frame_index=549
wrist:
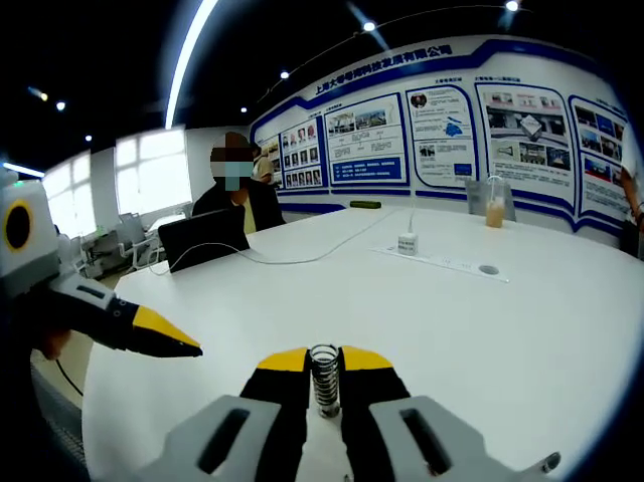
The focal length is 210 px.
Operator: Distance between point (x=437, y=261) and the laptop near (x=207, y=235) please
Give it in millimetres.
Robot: 520 mm
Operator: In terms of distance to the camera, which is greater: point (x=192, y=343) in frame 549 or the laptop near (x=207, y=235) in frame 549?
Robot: the laptop near (x=207, y=235) in frame 549
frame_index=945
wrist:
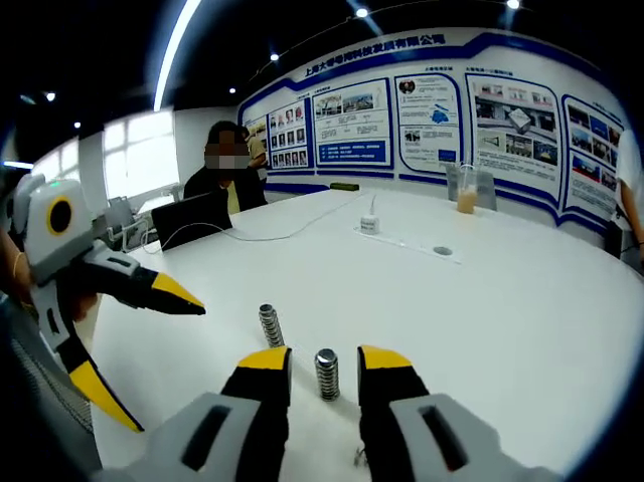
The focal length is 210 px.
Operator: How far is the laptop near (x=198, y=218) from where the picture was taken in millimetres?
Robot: 510 mm
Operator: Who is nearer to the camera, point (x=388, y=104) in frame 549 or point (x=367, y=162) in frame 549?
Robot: point (x=388, y=104) in frame 549
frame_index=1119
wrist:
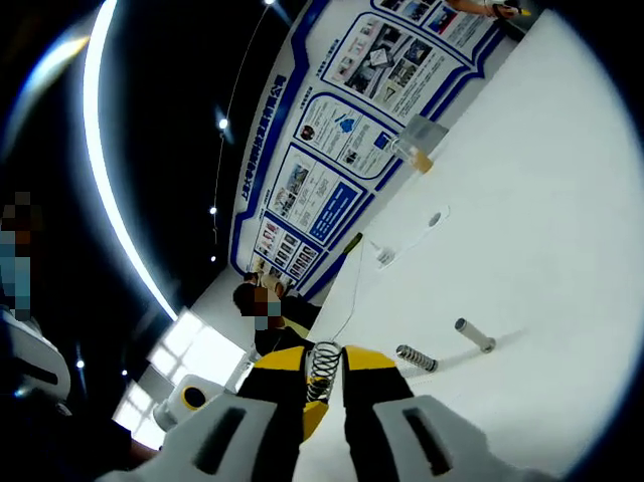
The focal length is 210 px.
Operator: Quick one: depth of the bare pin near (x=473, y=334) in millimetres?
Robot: 138 mm
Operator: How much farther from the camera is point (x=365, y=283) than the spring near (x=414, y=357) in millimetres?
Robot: 434 mm
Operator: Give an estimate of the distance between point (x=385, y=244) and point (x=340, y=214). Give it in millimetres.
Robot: 2084 mm
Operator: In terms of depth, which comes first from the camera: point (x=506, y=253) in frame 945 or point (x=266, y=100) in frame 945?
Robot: point (x=506, y=253) in frame 945
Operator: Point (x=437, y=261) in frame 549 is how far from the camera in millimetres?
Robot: 357 mm
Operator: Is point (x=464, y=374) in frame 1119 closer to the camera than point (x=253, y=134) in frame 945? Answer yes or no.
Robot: yes
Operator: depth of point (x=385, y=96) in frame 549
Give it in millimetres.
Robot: 1853 mm
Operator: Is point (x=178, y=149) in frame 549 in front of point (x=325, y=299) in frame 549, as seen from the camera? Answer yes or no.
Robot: no
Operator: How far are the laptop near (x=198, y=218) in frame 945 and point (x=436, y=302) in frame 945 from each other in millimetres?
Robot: 587 mm
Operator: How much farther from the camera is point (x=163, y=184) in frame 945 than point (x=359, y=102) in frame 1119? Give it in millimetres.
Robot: 1563 mm
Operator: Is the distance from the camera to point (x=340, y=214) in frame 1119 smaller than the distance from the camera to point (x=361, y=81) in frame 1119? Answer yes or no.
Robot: no
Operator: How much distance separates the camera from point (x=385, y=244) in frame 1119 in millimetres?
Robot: 688 mm
